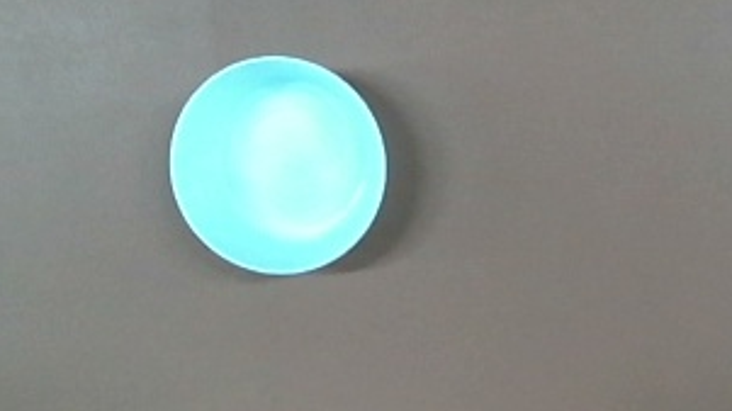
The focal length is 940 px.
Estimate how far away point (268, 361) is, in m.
0.58
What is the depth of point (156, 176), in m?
0.57
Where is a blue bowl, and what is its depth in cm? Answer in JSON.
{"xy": [278, 159], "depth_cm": 55.7}
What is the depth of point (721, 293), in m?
0.56
